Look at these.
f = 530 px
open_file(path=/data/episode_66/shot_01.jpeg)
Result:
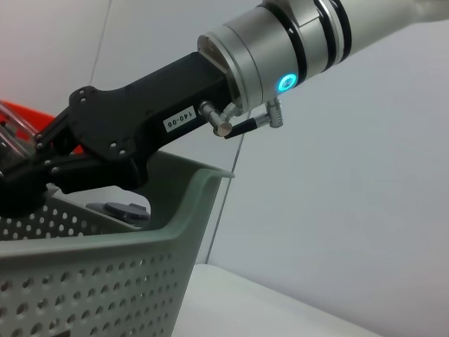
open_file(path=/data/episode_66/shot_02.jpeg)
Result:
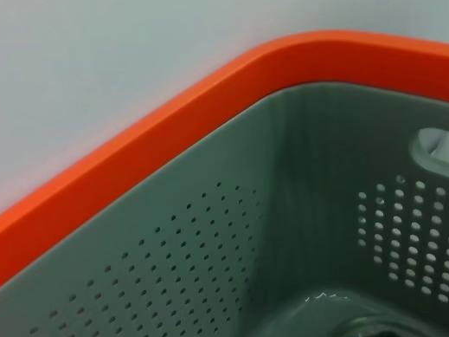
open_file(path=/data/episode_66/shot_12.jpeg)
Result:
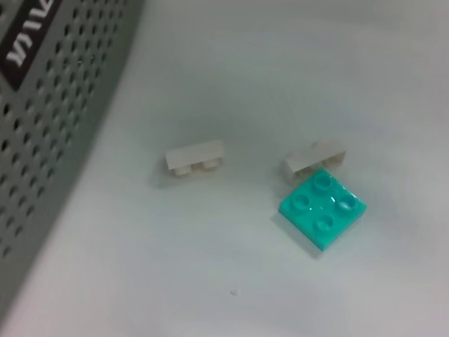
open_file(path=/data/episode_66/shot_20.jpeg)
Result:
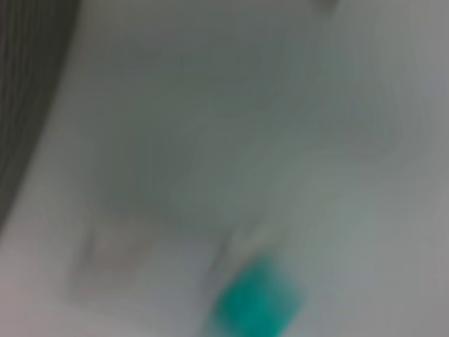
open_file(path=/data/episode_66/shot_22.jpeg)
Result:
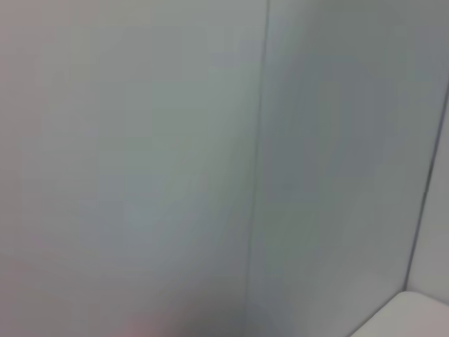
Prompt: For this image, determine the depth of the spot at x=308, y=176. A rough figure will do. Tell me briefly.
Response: About 512 mm from the camera.

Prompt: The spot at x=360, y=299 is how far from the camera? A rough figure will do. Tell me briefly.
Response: Approximately 694 mm.

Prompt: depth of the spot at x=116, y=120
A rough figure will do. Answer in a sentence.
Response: I'd estimate 322 mm.

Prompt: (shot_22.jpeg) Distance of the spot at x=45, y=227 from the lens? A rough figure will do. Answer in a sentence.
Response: The camera is 305 mm from the spot at x=45, y=227.

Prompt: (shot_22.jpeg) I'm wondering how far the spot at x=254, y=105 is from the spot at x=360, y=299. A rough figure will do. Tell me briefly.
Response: Close to 384 mm.

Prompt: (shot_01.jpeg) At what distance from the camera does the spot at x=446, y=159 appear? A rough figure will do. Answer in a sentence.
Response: It's roughly 785 mm from the lens.

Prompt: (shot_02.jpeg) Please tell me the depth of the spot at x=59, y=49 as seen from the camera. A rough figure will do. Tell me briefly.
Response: 192 mm.

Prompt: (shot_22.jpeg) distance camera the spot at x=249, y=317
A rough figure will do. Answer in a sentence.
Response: I'd say 504 mm.

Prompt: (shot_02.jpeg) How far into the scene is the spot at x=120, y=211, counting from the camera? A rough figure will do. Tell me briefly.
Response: Somewhere near 231 mm.

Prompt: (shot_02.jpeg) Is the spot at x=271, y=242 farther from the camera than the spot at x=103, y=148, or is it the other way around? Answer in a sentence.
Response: It's the spot at x=271, y=242.

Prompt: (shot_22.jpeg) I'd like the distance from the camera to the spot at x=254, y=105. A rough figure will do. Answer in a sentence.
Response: It's roughly 419 mm from the lens.

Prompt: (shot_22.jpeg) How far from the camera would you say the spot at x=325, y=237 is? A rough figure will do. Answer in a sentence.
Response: I'd estimate 573 mm.

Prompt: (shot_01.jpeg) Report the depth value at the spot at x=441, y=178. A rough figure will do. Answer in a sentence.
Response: It's about 786 mm away.

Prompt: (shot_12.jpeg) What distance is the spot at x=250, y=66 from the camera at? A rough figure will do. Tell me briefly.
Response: Approximately 323 mm.

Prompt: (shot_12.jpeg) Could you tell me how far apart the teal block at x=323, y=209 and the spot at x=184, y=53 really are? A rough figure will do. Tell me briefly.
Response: ~132 mm

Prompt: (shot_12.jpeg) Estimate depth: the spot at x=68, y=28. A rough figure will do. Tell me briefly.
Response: 236 mm.

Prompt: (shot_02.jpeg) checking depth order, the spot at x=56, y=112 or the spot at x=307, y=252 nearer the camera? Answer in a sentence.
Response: That's the spot at x=56, y=112.

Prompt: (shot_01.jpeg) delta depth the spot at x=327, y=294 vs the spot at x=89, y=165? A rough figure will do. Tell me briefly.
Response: About 518 mm.

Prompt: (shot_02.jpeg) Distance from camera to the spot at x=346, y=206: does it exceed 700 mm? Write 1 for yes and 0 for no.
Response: 0

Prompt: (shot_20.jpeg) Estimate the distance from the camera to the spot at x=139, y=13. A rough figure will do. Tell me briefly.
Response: Maybe 363 mm.

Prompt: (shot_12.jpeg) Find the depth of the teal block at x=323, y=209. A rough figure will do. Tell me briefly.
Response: 270 mm from the camera.

